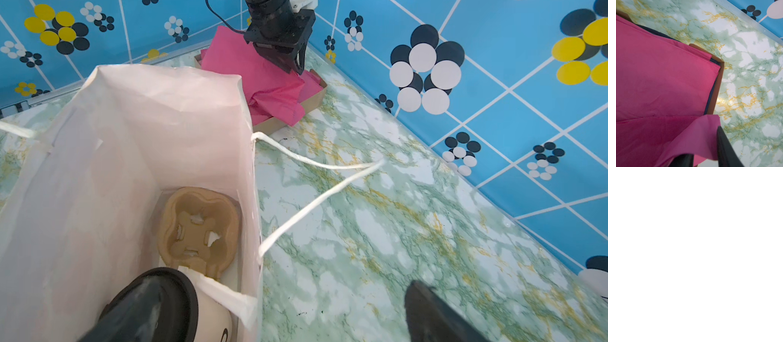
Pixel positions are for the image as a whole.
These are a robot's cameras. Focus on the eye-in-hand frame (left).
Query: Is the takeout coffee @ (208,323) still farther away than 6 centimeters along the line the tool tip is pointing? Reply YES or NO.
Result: YES
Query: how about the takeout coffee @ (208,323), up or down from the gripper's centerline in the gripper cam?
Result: In the picture, down.
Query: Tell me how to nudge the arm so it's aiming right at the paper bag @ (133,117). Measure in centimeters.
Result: Roughly 13.6 centimeters left and 0.6 centimeters up.
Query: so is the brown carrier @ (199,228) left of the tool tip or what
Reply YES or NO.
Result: YES
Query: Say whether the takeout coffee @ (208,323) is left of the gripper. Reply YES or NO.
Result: YES
